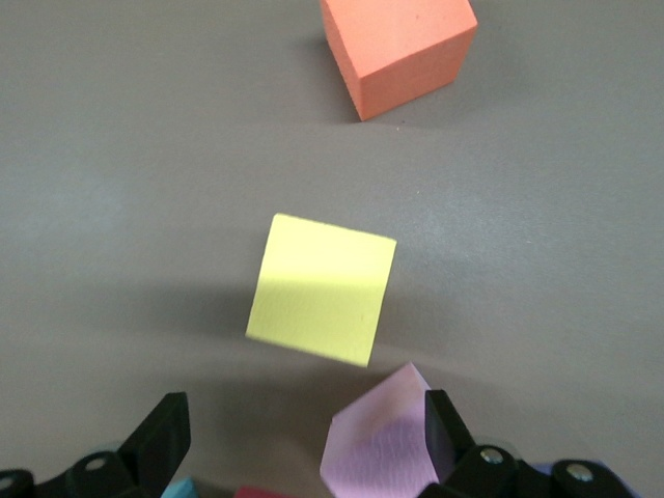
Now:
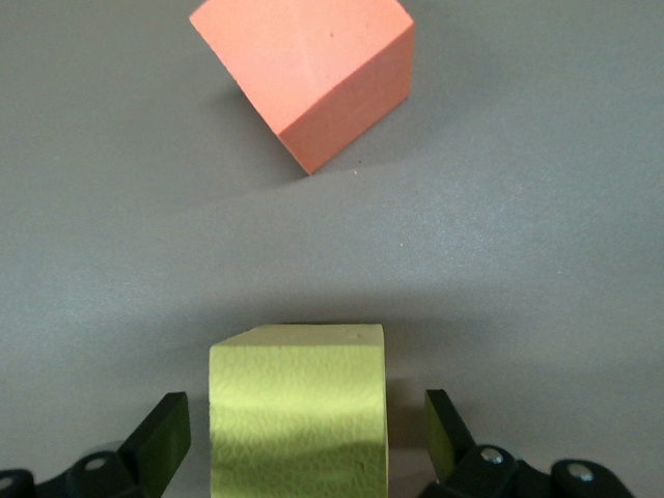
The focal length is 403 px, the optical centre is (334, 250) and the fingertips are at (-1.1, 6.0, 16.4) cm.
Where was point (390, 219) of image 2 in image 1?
[414, 171]
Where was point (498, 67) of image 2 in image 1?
[526, 78]
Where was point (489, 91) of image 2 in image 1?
[514, 94]
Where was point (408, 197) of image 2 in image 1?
[432, 158]
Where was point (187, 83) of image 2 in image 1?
[282, 22]
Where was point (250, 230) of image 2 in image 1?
[304, 152]
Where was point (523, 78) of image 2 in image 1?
[543, 91]
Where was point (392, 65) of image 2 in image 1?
[452, 52]
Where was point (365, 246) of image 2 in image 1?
[390, 186]
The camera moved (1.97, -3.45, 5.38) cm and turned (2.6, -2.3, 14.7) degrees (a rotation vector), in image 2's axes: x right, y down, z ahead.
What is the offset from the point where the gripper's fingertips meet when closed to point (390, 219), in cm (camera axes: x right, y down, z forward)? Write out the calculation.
In image 1: (414, 171)
Lens distortion: small
With the camera's turn undone = (414, 171) rotated by (-2.6, 2.3, -14.7) degrees = (410, 169)
Disparity in y = 169 - 219 = -50 px
Pixels from centre = 169 - 250 = -81 px
Depth = (focal length * move down - pixels from centre * move ahead) / disparity = (403 * (-3.45) - (-81) * 5.38) / (-50) = (-1390.35 - (-435.78)) / (-50) = -954.57 / (-50) = 19.1 cm
Right of the camera = (x - centre x) * depth / focal length = (390 - 334) * 19.1 / 403 = 2.7 cm
Down from the camera = (y - centre y) * depth / focal length = (219 - 250) * 19.1 / 403 = -1.5 cm
From the fingertips = (right, down, depth) - fingertips = (2.7, -1.5, 19.1) - (-1.1, 6.0, 16.4) = (3.8, -7.5, 2.7) cm
Between the fingers? no
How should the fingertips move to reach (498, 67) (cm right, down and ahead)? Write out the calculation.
In image 1: (526, 78)
Lens distortion: small, but the shift is too small to rely on once the turn is undone
Depth by eye ≈ 18.9 cm
Right of the camera ≈ 7.8 cm
Down from the camera ≈ -8.7 cm
From the fingertips = (right, down, depth) - fingertips = (7.8, -8.7, 18.9) - (-1.1, 6.0, 16.4) = (8.9, -14.7, 2.5) cm
Between the fingers? no
